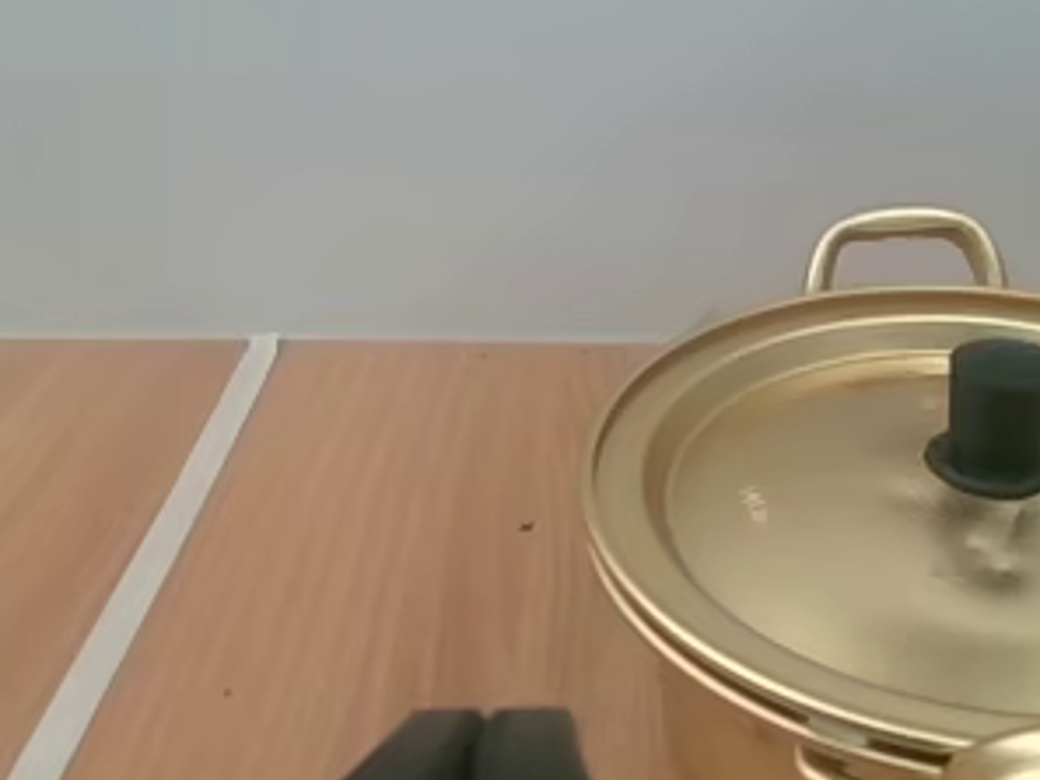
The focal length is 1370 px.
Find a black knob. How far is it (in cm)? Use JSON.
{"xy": [1003, 386], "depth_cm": 26.4}
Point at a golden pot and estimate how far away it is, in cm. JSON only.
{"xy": [1013, 585], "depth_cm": 25.2}
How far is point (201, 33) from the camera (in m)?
0.440
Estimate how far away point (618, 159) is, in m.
0.459
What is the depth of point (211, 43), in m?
0.442
